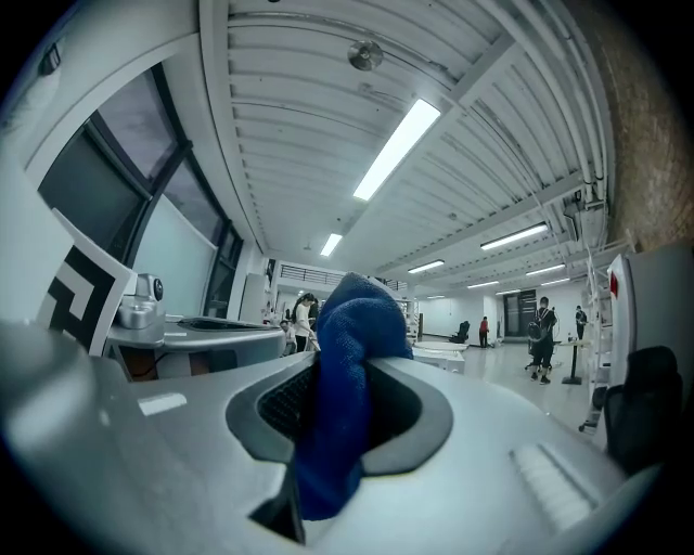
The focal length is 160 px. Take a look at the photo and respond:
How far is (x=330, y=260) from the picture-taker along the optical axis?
470.6 cm

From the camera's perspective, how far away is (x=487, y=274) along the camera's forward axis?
3947mm

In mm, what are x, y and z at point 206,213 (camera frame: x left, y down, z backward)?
(1887, -798, -1791)

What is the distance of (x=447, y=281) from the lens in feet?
14.94

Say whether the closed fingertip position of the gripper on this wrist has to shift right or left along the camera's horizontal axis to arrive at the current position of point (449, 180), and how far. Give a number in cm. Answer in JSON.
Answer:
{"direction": "right", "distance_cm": 124.3}

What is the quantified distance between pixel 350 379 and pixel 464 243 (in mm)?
3301

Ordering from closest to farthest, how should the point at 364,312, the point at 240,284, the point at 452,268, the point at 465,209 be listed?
the point at 364,312 < the point at 465,209 < the point at 240,284 < the point at 452,268

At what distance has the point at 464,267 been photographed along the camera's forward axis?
3.79m

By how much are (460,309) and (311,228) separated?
16.150 ft

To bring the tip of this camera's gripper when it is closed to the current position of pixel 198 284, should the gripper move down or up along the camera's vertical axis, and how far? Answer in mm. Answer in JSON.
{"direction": "down", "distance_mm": 142}

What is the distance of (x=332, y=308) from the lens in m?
0.11

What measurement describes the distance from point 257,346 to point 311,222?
9.849ft

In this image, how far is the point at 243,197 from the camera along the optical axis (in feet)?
6.68

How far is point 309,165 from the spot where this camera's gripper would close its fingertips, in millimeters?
2015

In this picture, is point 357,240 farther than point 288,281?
No

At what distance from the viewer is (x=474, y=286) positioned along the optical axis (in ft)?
14.15

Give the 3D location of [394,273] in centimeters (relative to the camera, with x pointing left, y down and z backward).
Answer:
(-151.4, 8.3, -477.6)

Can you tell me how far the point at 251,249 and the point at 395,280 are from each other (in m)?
3.98

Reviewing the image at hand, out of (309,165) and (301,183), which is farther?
(301,183)

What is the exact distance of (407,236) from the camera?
3.03 m

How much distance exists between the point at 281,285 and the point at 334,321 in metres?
5.22

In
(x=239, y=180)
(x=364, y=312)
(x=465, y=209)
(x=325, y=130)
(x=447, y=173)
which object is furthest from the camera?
(x=465, y=209)

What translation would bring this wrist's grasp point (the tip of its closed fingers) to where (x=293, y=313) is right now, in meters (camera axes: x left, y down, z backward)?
(0.786, 0.623, -2.357)

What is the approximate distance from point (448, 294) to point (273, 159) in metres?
5.58

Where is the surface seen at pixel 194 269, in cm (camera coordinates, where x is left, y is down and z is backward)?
(197.4, -2.0, -172.3)

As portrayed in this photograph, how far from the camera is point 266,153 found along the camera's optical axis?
147.4 cm

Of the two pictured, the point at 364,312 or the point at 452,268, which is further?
the point at 452,268
